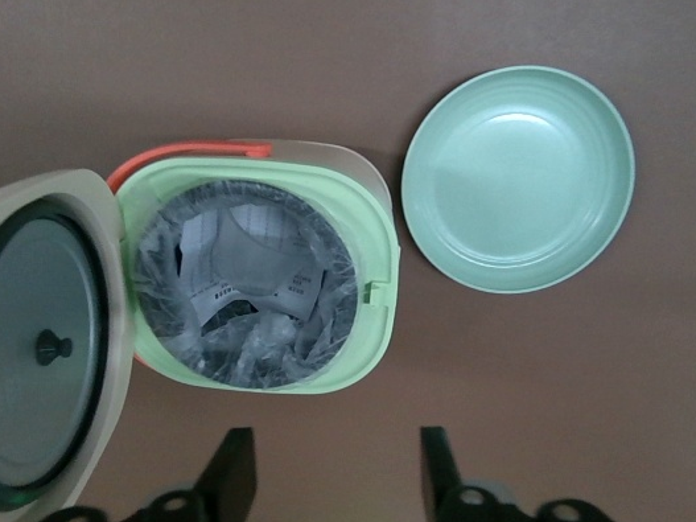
Judging by depth only, is the spot at pixel (688, 354) nearer to the viewer than the point at (262, 275)?
nope
Camera-to-crumpled plastic bag at (250, 303) range?
0.352 metres
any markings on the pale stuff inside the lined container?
Yes, there is some dark printed text on it.
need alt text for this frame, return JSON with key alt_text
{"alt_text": "Top-down view of an open lidded bin with a plastic liner and some waste inside, next to an empty pale green plate on a brown surface, with dark gripper parts at the bottom edge."}
What depth does the camera see the coral handle at (197, 147) at?
0.323 metres
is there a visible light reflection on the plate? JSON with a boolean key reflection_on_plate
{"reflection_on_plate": true}
